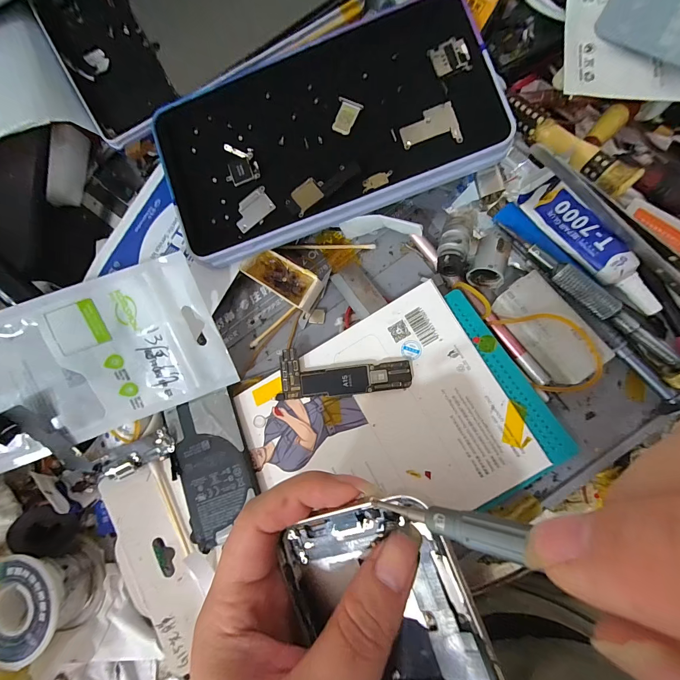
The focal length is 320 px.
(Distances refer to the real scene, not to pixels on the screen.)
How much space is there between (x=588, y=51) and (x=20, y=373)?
34.5 centimetres

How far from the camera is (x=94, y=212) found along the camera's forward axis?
0.220 m

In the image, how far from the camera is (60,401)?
0.176 m

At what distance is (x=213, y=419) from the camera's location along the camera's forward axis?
18.9 centimetres

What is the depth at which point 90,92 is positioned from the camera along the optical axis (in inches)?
7.88

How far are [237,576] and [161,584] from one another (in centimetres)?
9.6

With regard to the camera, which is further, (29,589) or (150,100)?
(150,100)

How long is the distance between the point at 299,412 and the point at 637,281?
0.641ft

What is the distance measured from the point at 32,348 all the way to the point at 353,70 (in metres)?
0.234

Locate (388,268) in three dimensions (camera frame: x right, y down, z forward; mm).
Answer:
(31, -46, 205)

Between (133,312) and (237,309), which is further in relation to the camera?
(237,309)

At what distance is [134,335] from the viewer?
178 millimetres

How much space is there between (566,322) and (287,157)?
180 mm

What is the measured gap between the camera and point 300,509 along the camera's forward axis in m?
0.130

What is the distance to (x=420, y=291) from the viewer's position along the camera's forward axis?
0.188 metres

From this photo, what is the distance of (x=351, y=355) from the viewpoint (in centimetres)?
19.1

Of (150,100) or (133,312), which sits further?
(150,100)

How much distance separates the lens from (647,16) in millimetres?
167

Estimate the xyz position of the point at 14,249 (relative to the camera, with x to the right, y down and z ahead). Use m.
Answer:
(-0.187, -0.052, 0.184)

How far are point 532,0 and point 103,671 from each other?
1.605 feet

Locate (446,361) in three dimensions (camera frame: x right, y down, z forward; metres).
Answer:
(0.061, 0.012, 0.184)
